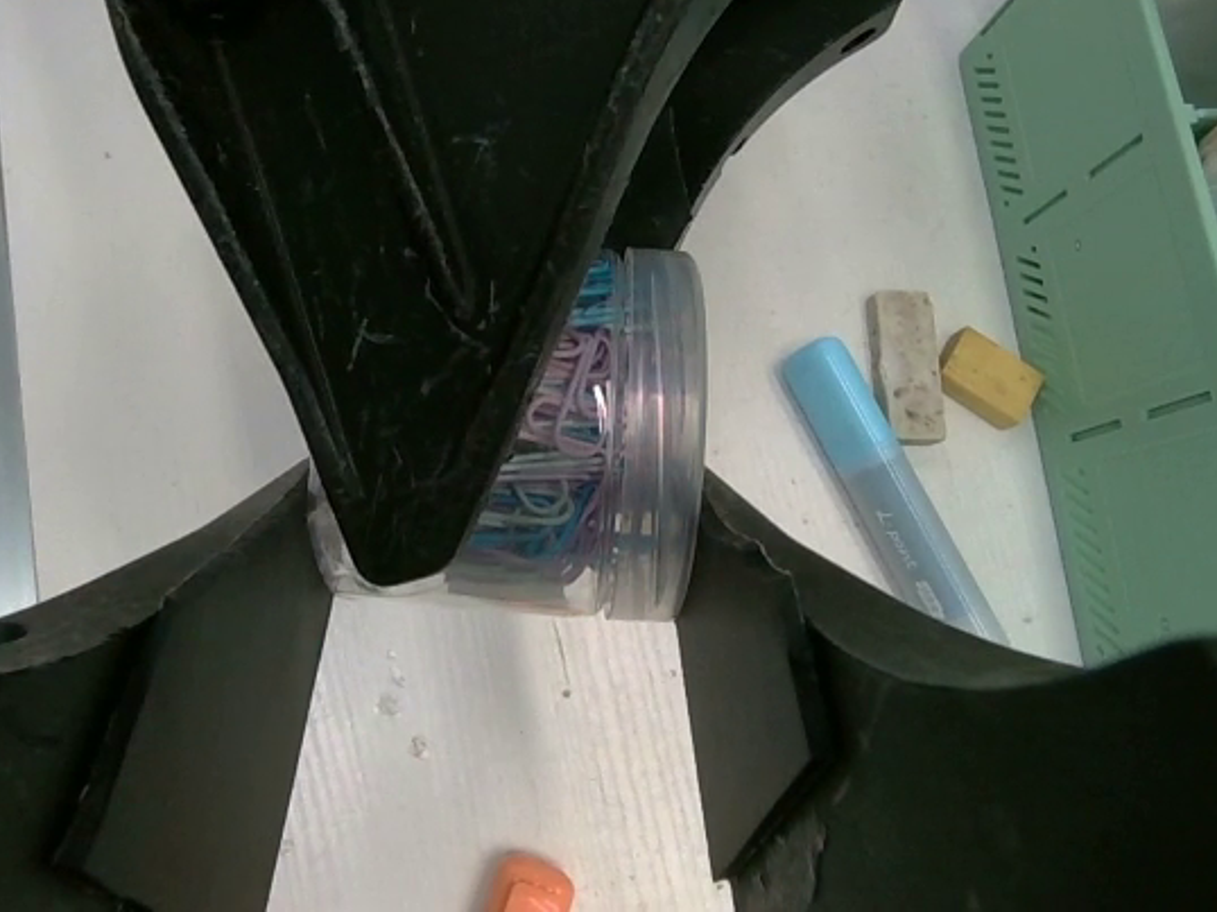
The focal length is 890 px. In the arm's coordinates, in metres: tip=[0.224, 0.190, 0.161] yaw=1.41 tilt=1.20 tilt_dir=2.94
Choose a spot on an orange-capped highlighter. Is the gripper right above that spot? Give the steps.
Orange-capped highlighter: at (534, 876)
Spot straight below the gripper: (506, 480)
Error right in the image: about 0.019 m
Error up in the image: about -0.088 m
Image right, in the arm's axes = (cos(yaw), sin(yaw)) = (cos(1.41), sin(1.41)) = (0.160, 0.987)
Image up, in the arm's axes = (-sin(yaw), cos(yaw)) = (-0.987, 0.160)
Move = error right * image right + error up * image up = 0.019 * (0.160, 0.987) + (-0.088) * (-0.987, 0.160) = (0.090, 0.005) m
Goal = tip + move = (0.224, 0.190) + (0.090, 0.005) = (0.314, 0.195) m
Distance to move = sqrt(0.090^2 + 0.005^2) = 0.090 m
Lined up (within 0.02 m)? 0.090 >= 0.02, so no
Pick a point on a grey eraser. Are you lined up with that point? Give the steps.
Grey eraser: at (901, 317)
Spot straight below the gripper: (506, 480)
Error right in the image: about 0.147 m
Error up in the image: about 0.088 m
Image right, in the arm's axes = (cos(yaw), sin(yaw)) = (cos(1.41), sin(1.41)) = (0.160, 0.987)
Image up, in the arm's axes = (-sin(yaw), cos(yaw)) = (-0.987, 0.160)
Move = error right * image right + error up * image up = 0.147 * (0.160, 0.987) + 0.088 * (-0.987, 0.160) = (-0.063, 0.159) m
Goal = tip + move = (0.224, 0.190) + (-0.063, 0.159) = (0.161, 0.349) m
Distance to move = sqrt((-0.063)^2 + 0.159^2) = 0.171 m
Lined up (within 0.02 m)? 0.171 >= 0.02, so no
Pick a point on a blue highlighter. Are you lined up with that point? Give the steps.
Blue highlighter: at (928, 571)
Spot straight below the gripper: (506, 480)
Error right in the image: about 0.144 m
Error up in the image: about -0.001 m
Image right, in the arm's axes = (cos(yaw), sin(yaw)) = (cos(1.41), sin(1.41)) = (0.160, 0.987)
Image up, in the arm's axes = (-sin(yaw), cos(yaw)) = (-0.987, 0.160)
Move = error right * image right + error up * image up = 0.144 * (0.160, 0.987) + (-0.001) * (-0.987, 0.160) = (0.024, 0.142) m
Goal = tip + move = (0.224, 0.190) + (0.024, 0.142) = (0.248, 0.332) m
Distance to move = sqrt(0.024^2 + 0.142^2) = 0.144 m
Lined up (within 0.02 m)? 0.144 >= 0.02, so no
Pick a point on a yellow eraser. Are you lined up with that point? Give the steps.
Yellow eraser: at (982, 374)
Spot straight below the gripper: (506, 480)
Error right in the image: about 0.173 m
Error up in the image: about 0.068 m
Image right, in the arm's axes = (cos(yaw), sin(yaw)) = (cos(1.41), sin(1.41)) = (0.160, 0.987)
Image up, in the arm's axes = (-sin(yaw), cos(yaw)) = (-0.987, 0.160)
Move = error right * image right + error up * image up = 0.173 * (0.160, 0.987) + 0.068 * (-0.987, 0.160) = (-0.039, 0.182) m
Goal = tip + move = (0.224, 0.190) + (-0.039, 0.182) = (0.185, 0.372) m
Distance to move = sqrt((-0.039)^2 + 0.182^2) = 0.186 m
Lined up (within 0.02 m)? 0.186 >= 0.02, so no
